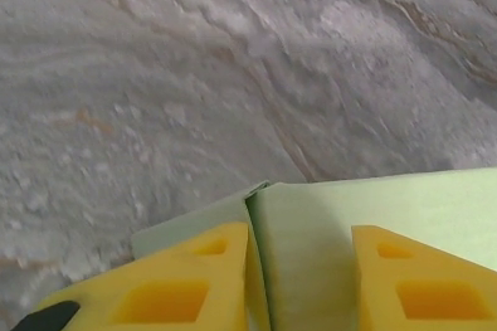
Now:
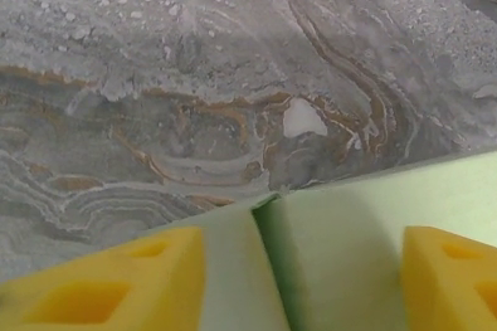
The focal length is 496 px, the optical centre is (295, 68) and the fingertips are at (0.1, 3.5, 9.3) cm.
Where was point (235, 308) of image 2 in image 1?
out of view
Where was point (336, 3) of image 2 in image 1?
[325, 117]
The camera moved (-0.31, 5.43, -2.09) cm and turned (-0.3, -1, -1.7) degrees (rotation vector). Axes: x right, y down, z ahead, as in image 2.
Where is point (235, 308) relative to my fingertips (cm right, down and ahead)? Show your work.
Same point in image 1: out of view, so can't triangulate
Depth by eye ≈ 9.2 cm
Right of the camera = (x - centre x) * depth / focal length = (235 - 295) * 9.2 / 496 = -1.1 cm
Down from the camera = (y - centre y) * depth / focal length = (308 - 68) * 9.2 / 496 = 4.5 cm
Offset = (right, down, depth) - fingertips = (-1.1, 4.5, 9.2) - (0.1, 3.5, 9.3) = (-1.2, 1.0, -0.1) cm
If I closed now, would that point be between the fingertips? yes
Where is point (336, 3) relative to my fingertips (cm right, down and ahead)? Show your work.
Same point in image 1: (325, 117)
Lens distortion: small
With the camera's turn undone = (325, 117) rotated by (0.3, 1, 1.7) degrees = (332, 115)
Parallax in y = 115 - 3 = 112 px
Pixels from centre = 115 - 68 = 47 px
Depth = (focal length * move down - pixels from centre * move ahead) / parallax = (496 * 5.43 - 47 * (-2.09)) / 112 = (2693.28 - (-98.23)) / 112 = 2791.51 / 112 = 24.9 cm
Right of the camera = (x - centre x) * depth / focal length = (336 - 295) * 24.9 / 496 = 2.1 cm
Down from the camera = (y - centre y) * depth / focal length = (3 - 68) * 24.9 / 496 = -3.3 cm
Offset = (right, down, depth) - fingertips = (2.1, -3.3, 24.9) - (0.1, 3.5, 9.3) = (2.0, -6.8, 15.6) cm
If I closed now, would that point be between the fingertips? no
